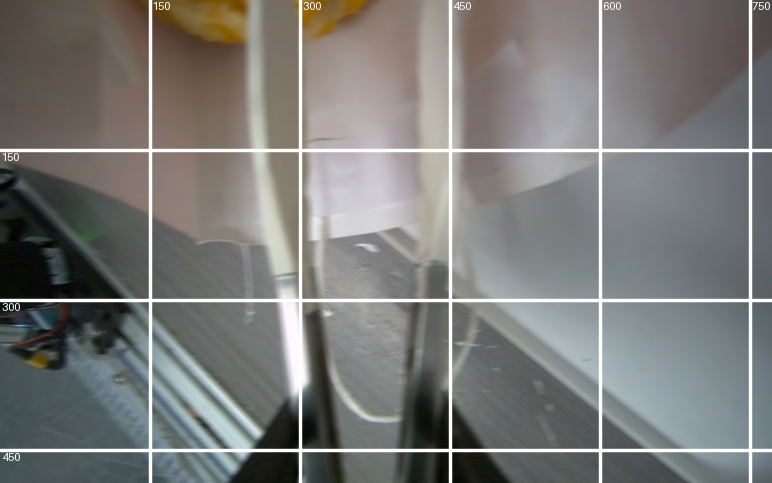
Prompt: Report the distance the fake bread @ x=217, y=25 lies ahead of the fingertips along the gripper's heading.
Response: 7.9cm along the approach axis.

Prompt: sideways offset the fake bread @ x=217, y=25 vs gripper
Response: Roughly 6.2cm left.

